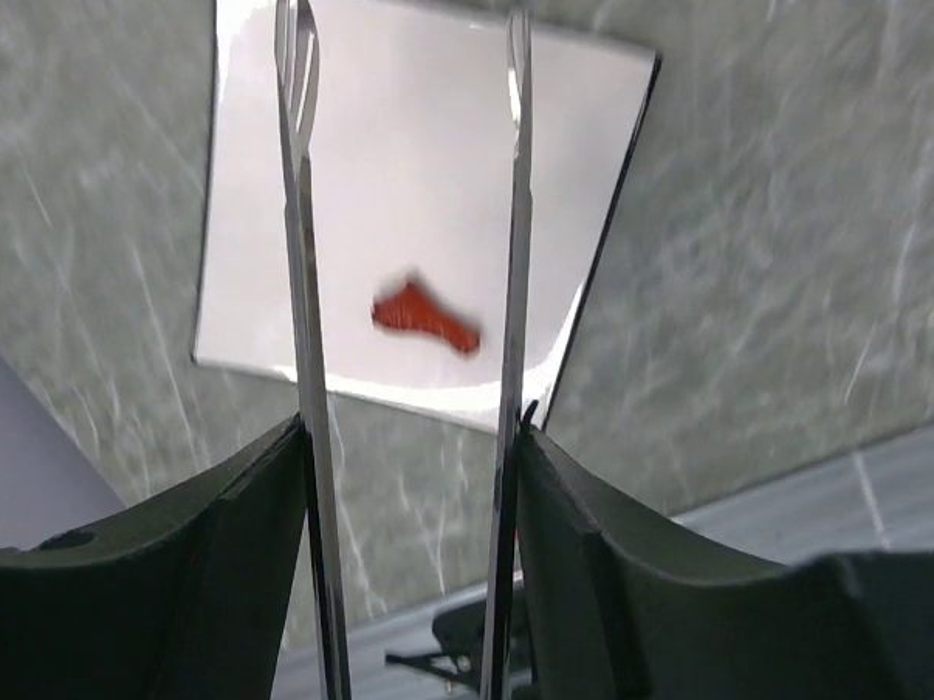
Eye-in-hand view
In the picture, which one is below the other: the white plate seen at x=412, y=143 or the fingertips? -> The fingertips appear below the white plate seen at x=412, y=143 in the picture.
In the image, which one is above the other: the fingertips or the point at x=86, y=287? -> The point at x=86, y=287 appears above the fingertips in the image.
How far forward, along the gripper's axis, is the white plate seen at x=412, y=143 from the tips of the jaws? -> Still 206 mm.
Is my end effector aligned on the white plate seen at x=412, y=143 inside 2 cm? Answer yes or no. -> no
